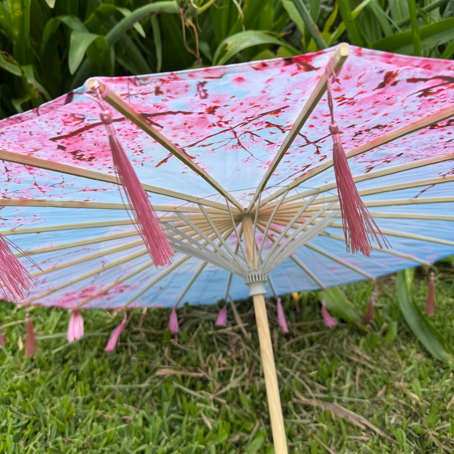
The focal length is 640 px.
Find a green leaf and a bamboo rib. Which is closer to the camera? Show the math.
Green leaf: pixel (243, 44), depth ≈ 105.1 cm
Bamboo rib: pixel (302, 117), depth ≈ 56.2 cm
Compare the depths: 56.2 < 105.1
Closer to the camera: bamboo rib
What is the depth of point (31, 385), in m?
1.040
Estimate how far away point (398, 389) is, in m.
1.079
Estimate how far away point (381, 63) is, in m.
0.522
